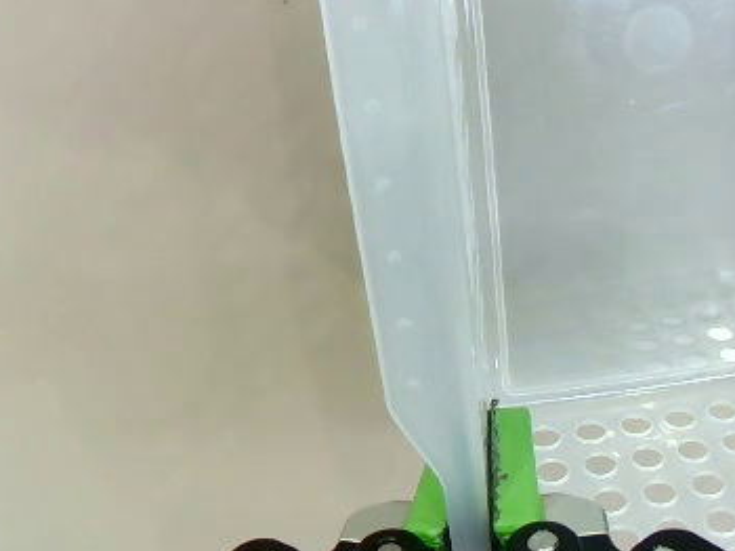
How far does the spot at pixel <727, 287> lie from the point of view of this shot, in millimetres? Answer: around 178 mm
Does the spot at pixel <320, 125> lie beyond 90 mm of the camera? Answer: yes
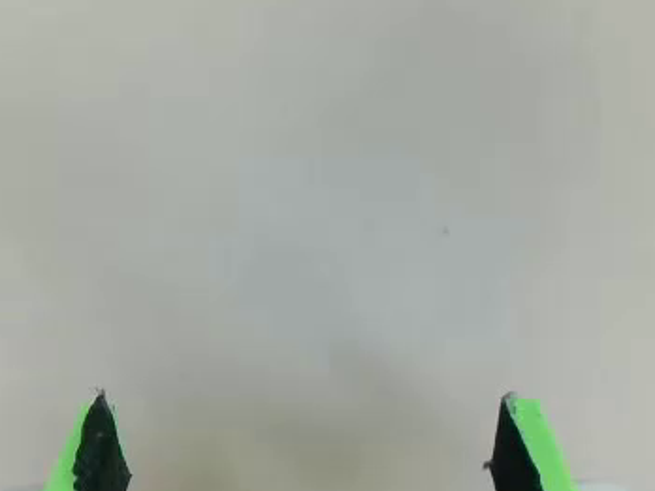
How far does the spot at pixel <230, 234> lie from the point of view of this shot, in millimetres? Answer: around 253 mm
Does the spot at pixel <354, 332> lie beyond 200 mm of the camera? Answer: yes
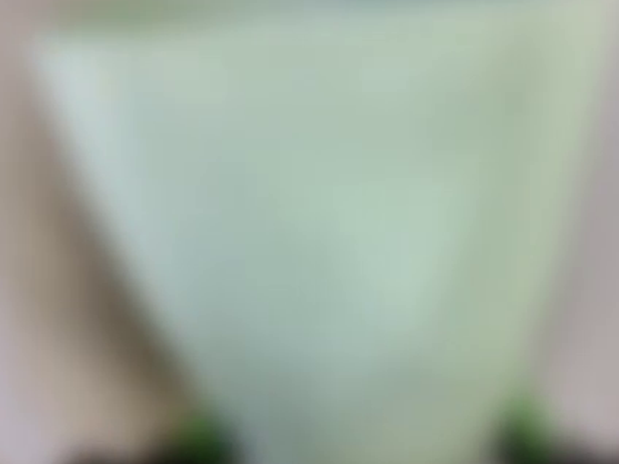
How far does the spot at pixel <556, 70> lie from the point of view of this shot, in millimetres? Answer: around 142 mm
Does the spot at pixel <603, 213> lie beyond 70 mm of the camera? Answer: yes
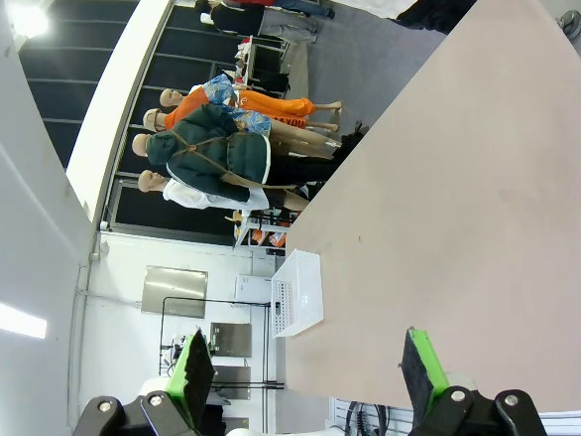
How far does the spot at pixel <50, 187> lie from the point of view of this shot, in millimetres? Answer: around 2527 mm
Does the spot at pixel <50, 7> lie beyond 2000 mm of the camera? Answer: yes
